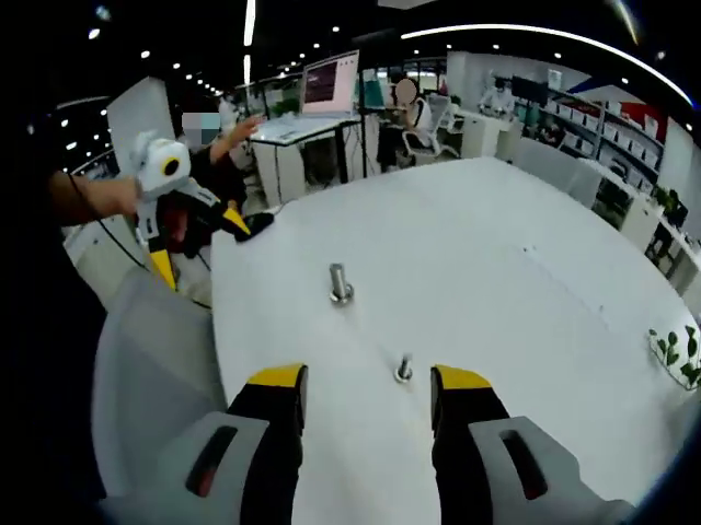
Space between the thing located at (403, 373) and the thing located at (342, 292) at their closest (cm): 12.3 cm
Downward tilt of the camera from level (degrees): 41 degrees
